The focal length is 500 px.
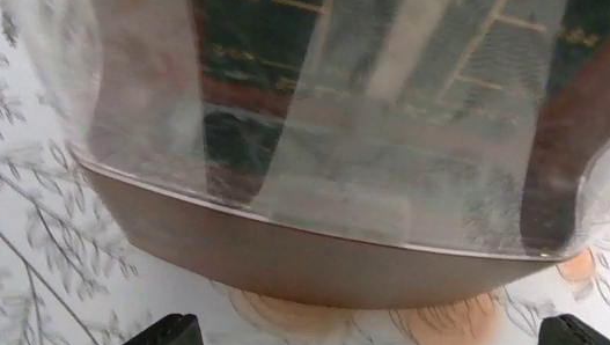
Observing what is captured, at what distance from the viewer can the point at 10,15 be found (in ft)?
0.478

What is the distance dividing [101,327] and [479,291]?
0.310 ft

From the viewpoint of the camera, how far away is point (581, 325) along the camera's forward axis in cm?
8.2

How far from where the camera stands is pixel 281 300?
13.3 cm

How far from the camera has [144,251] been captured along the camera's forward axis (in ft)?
0.438

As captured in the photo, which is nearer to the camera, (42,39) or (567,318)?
(567,318)

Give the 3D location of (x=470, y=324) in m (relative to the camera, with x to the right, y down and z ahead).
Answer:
(0.046, 0.042, 0.135)

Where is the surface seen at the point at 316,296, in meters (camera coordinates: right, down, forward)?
(0.003, 0.031, 0.128)

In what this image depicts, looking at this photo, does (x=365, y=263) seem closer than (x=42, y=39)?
Yes

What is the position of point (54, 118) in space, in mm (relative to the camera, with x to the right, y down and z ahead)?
(-66, -14, 140)

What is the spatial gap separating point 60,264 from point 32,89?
4.7 centimetres

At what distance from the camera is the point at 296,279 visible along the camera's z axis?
119mm

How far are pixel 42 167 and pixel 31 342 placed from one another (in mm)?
43

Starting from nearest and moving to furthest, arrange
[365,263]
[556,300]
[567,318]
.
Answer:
1. [567,318]
2. [365,263]
3. [556,300]

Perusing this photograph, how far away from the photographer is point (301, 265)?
0.110 m

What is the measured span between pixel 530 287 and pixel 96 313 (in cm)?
11.6

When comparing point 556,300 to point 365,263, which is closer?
point 365,263

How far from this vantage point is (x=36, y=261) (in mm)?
132

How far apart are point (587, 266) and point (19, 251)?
154 millimetres

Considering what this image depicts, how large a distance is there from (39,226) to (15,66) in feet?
0.145

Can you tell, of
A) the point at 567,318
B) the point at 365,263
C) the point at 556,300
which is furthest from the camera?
the point at 556,300

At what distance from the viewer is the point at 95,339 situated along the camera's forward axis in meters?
0.128

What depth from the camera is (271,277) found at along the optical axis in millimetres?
119
